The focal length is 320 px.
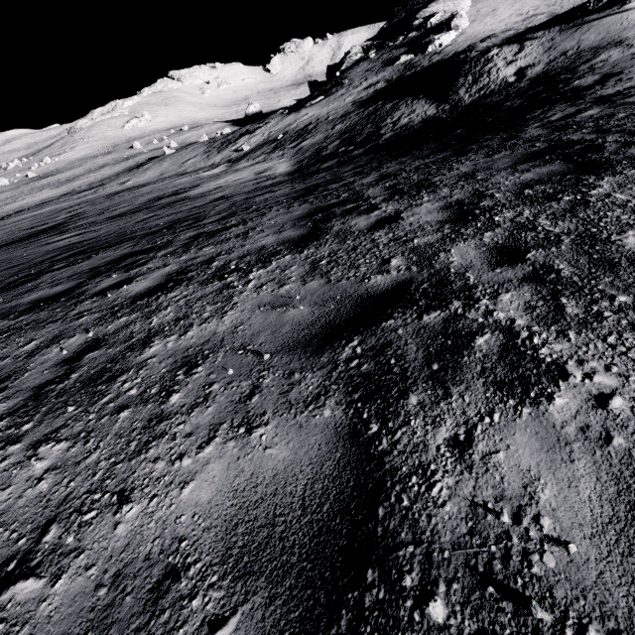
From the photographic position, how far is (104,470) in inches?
70.1

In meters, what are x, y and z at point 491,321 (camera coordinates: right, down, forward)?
(1.16, 0.03, 2.11)

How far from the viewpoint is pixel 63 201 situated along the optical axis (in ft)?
122

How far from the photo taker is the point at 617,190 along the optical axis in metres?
3.54

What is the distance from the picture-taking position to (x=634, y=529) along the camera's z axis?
1069 mm

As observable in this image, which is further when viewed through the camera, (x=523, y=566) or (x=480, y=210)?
(x=480, y=210)

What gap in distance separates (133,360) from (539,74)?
2388 cm

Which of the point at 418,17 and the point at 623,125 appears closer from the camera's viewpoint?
the point at 623,125

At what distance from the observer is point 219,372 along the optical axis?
2.33 metres

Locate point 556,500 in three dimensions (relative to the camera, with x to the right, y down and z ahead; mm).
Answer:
(893, 685, 1188)

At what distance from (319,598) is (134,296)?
4.14 metres

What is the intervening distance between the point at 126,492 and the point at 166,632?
2.33ft

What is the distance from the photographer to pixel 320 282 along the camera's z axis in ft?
10.8

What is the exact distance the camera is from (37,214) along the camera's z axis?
3084 centimetres

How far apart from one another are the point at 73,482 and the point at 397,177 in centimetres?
760

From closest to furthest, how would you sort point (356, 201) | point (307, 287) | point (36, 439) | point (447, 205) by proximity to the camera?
point (36, 439) → point (307, 287) → point (447, 205) → point (356, 201)

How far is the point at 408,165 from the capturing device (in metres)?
8.59

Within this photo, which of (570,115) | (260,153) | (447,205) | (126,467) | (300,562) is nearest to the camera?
(300,562)

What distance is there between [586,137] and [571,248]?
529 centimetres

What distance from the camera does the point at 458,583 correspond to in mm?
1056

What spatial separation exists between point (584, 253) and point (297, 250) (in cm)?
306

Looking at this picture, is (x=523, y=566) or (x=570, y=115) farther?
(x=570, y=115)

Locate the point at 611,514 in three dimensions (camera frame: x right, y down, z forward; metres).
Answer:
(1.03, 0.69, 1.12)
